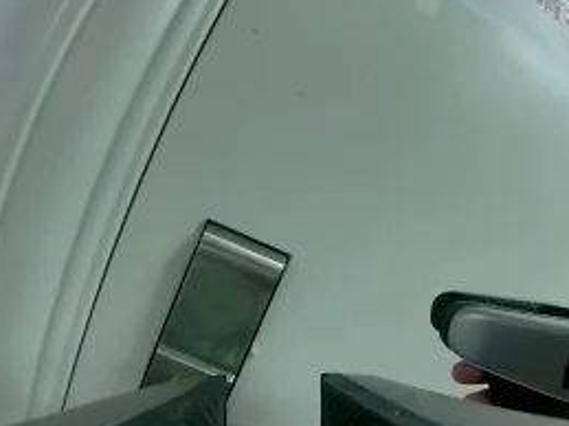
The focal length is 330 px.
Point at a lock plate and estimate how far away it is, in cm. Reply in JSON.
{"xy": [214, 304], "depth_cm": 24.5}
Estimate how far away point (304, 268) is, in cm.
25.5
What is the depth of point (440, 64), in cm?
25.2
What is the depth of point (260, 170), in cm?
25.2
